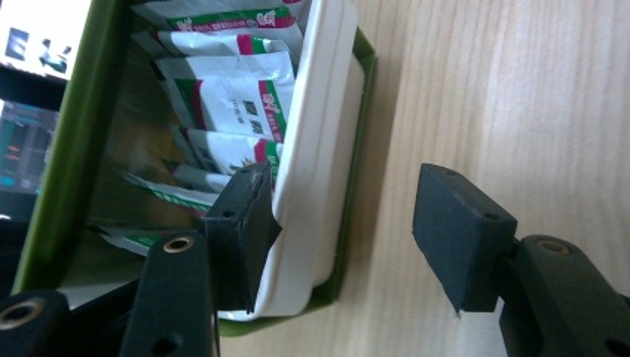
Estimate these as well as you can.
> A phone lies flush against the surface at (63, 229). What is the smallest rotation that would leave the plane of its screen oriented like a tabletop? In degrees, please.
32
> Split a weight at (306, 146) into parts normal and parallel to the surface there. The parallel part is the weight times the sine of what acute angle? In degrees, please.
77
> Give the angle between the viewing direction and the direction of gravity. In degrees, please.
57
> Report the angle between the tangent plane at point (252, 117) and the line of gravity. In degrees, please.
43
